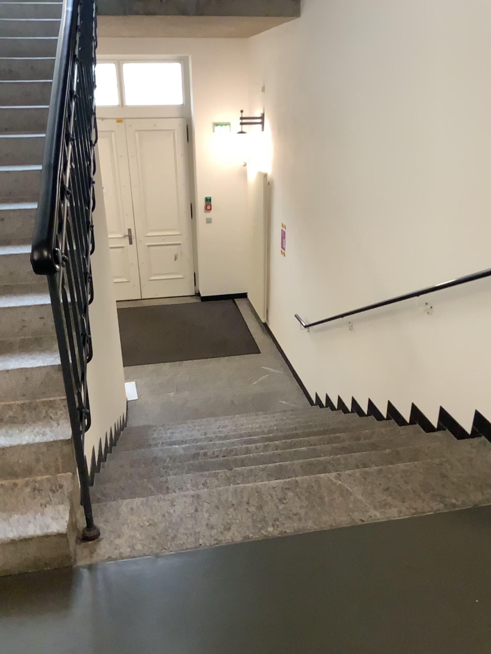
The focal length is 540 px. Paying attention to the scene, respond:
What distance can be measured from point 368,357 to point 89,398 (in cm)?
203

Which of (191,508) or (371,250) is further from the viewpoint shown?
(371,250)

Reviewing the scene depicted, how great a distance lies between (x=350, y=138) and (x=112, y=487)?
300 cm

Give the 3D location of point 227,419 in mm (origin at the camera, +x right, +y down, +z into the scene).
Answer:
(-136, 799, 4367)

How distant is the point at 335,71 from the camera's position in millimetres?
4246

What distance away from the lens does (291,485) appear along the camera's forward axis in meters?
2.18

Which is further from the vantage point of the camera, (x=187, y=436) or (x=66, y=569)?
(x=187, y=436)

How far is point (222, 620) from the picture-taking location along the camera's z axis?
162 cm

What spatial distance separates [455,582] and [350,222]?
2.91m

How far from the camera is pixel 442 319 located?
304cm

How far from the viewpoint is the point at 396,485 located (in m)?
2.16

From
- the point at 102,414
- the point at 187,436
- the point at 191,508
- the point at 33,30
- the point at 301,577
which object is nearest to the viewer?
the point at 301,577

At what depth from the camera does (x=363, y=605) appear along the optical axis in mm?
1666

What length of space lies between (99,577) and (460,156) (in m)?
2.45

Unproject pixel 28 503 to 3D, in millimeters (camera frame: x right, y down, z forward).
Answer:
(-741, 629, 1859)

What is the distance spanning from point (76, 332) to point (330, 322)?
11.1 ft

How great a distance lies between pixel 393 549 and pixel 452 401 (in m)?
1.32

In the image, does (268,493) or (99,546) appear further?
(268,493)

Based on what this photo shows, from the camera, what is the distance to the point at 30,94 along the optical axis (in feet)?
12.0

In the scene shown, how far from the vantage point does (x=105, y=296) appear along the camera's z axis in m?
4.03

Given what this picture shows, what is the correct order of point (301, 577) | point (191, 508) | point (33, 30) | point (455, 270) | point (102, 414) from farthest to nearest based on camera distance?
1. point (33, 30)
2. point (102, 414)
3. point (455, 270)
4. point (191, 508)
5. point (301, 577)

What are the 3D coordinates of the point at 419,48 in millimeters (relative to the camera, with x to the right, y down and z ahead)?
(962, -1494, 2984)

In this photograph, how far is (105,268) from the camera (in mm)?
4156
